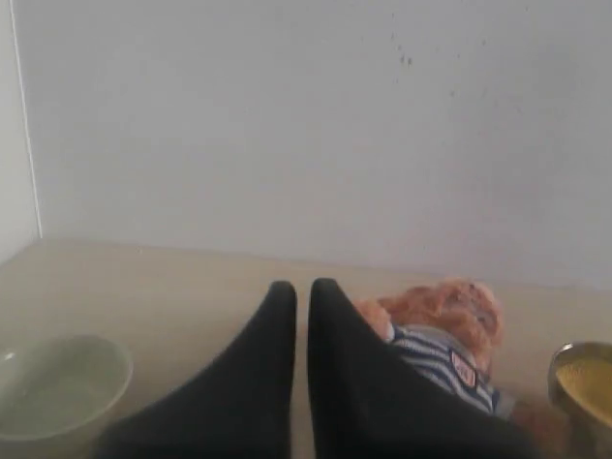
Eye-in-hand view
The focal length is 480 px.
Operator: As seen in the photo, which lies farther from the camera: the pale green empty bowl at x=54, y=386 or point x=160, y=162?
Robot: That's point x=160, y=162.
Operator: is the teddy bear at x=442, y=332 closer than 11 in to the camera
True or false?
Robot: False
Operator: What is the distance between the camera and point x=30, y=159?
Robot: About 29.4 in.
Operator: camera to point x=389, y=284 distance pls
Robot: Approximately 28.3 in.
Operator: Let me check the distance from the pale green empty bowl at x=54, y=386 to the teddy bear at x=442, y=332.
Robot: That's roughly 14.7 in.
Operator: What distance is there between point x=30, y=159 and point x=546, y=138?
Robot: It's about 30.0 in.
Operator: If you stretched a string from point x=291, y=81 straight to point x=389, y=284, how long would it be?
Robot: It comes to 12.9 in.
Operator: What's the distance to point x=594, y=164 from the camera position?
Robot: Approximately 25.8 in.
